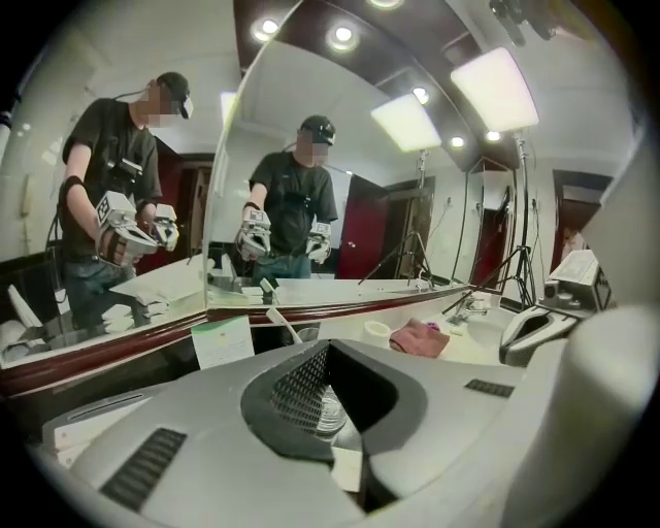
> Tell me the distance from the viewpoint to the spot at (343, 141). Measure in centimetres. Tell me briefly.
It's about 153.1cm away.
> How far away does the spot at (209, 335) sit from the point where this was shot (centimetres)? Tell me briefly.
That's 18.7cm.
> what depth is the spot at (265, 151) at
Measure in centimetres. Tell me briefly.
Estimated at 139.6cm.
